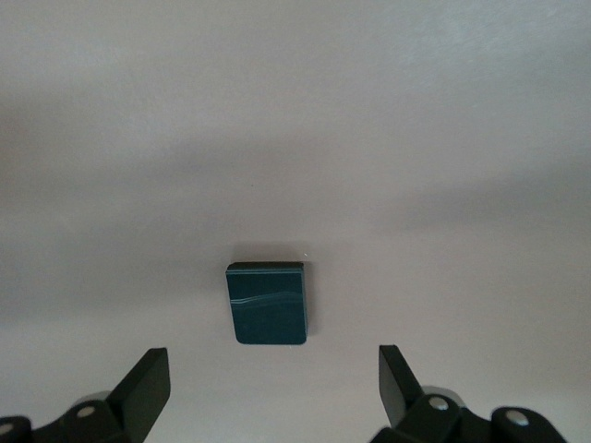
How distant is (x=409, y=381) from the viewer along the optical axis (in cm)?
11.7

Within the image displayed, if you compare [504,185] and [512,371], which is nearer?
[504,185]

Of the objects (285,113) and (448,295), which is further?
(448,295)

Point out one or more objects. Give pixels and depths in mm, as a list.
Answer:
- black phone (269, 303): 331 mm

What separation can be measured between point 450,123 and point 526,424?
0.237 metres

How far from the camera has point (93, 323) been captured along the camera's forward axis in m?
0.384

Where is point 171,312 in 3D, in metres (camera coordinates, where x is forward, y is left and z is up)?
(0.368, 0.130, -0.092)

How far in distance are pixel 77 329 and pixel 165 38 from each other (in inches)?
12.49

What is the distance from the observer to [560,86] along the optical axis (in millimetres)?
263

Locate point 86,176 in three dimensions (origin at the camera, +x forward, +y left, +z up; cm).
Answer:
(32.7, 19.5, 4.3)

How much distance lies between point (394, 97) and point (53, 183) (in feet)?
1.039

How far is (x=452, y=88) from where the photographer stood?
271 mm

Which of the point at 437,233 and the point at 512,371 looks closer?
the point at 437,233

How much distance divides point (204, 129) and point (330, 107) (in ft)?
0.350

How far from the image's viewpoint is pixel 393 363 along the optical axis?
0.427 feet

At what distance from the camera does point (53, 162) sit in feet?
1.070

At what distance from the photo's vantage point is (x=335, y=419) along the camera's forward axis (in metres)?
0.395

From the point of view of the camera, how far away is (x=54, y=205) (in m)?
0.341
